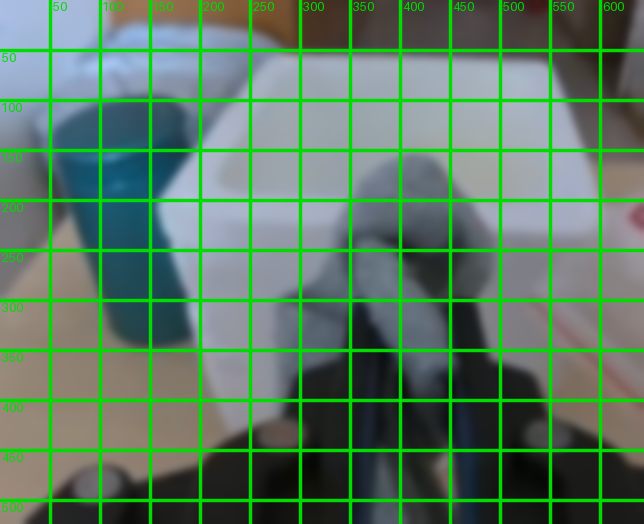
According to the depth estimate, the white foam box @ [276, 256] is 23 centimeters from the camera.
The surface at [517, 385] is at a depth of 9 centimeters.
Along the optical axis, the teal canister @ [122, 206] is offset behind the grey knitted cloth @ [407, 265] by 22 centimeters.
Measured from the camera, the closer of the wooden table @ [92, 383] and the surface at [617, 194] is the wooden table @ [92, 383].
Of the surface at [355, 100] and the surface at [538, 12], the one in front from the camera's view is the surface at [355, 100].
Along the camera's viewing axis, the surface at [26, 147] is 135 centimeters out.
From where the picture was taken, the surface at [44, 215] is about 146 centimeters away.
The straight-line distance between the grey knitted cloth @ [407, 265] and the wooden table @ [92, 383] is 31 centimeters.
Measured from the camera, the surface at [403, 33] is 321 centimeters away.
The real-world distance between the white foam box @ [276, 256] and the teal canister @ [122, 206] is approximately 15 centimeters.
